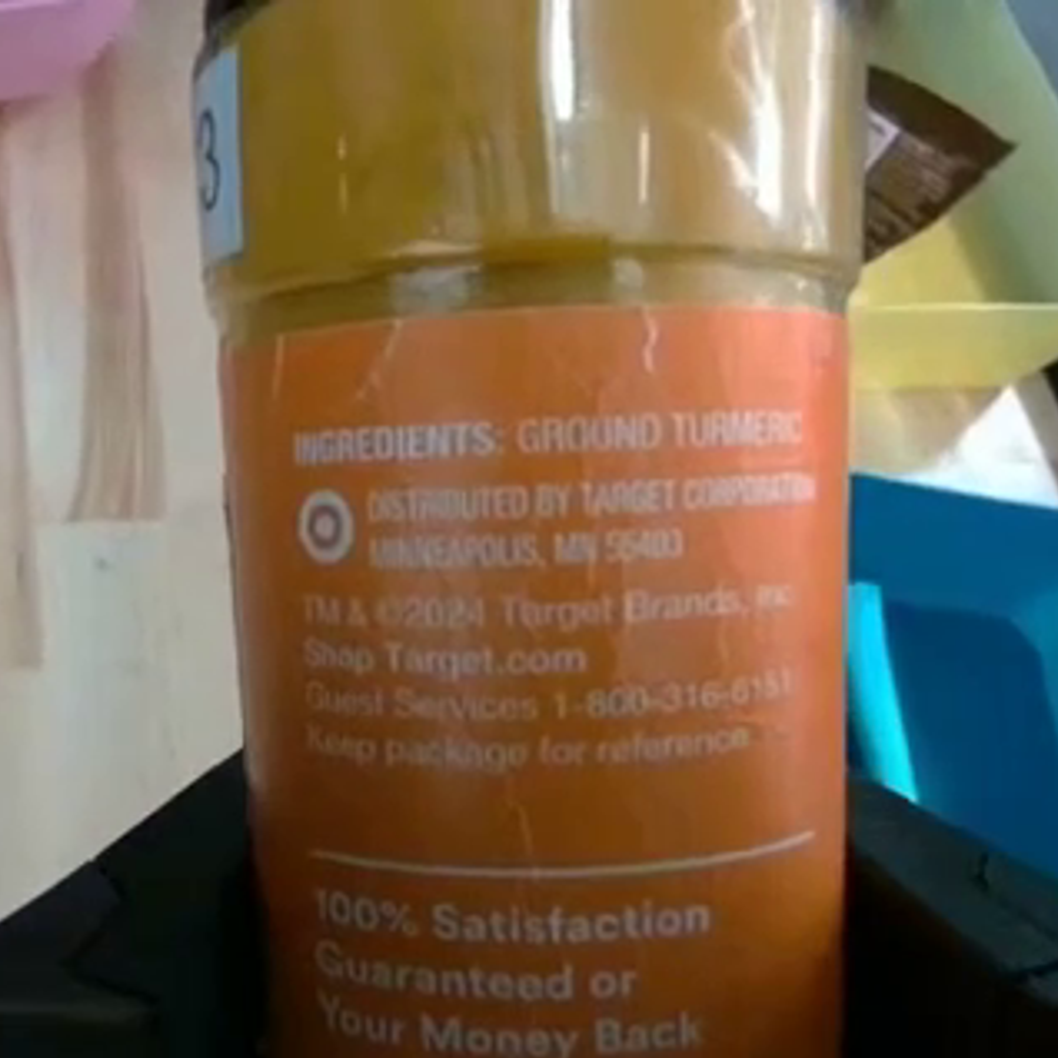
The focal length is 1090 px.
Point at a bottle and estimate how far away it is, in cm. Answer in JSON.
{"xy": [530, 184], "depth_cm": 6.1}
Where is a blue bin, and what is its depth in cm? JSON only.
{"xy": [1046, 716], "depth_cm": 41.8}
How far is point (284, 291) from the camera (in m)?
0.07
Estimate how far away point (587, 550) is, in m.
0.06
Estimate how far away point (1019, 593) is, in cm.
42.1
